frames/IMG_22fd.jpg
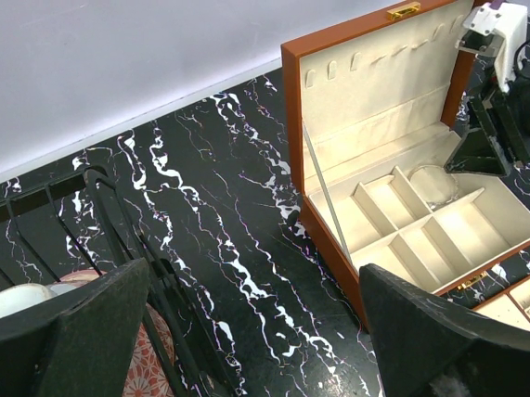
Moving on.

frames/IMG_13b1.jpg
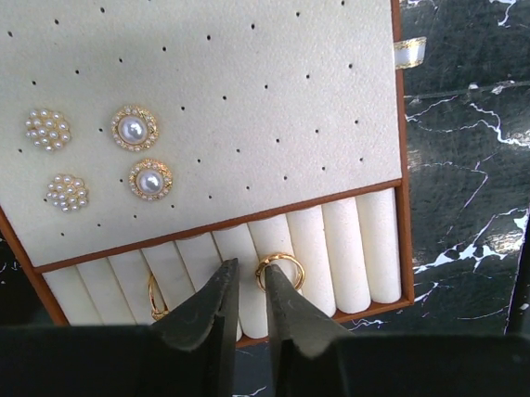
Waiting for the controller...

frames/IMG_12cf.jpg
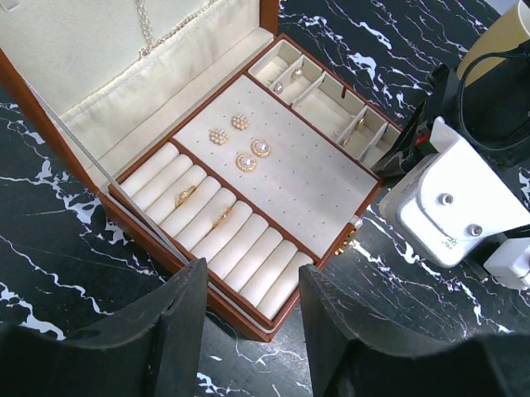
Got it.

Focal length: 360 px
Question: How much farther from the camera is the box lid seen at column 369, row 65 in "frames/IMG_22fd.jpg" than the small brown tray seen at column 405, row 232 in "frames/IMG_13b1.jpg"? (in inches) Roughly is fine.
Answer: 9 inches.

